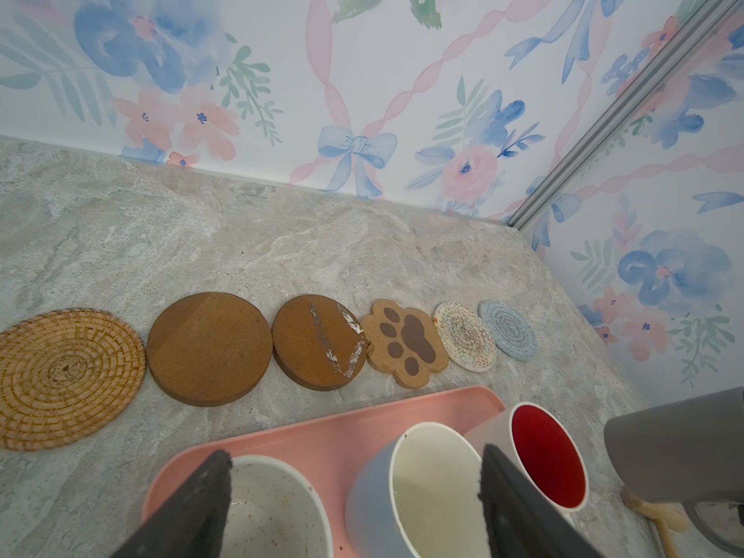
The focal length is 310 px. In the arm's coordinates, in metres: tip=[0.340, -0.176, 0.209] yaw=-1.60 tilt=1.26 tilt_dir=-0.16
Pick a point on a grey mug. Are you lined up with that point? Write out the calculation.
Grey mug: at (694, 444)
Where the gripper would land if lowered vertically: (254, 541)
Error right in the image ≈ 0.344 m
Error up in the image ≈ 0.065 m
Image right, in the arm's axes = (cos(yaw), sin(yaw)) = (cos(-1.60), sin(-1.60)) = (-0.029, -1.000)
Image up, in the arm's axes = (-sin(yaw), cos(yaw)) = (1.000, -0.029)
Move = error right × image right + error up × image up = 0.344 × (-0.029, -1.000) + 0.065 × (1.000, -0.029) = (0.055, -0.346) m
Target = tip + move = (0.340, -0.176) + (0.055, -0.346) = (0.395, -0.522) m
Length of the move = √(0.055² + (-0.346)²) = 0.350 m
Lined up (within 0.02 m)? 0.350 ≥ 0.02, so no
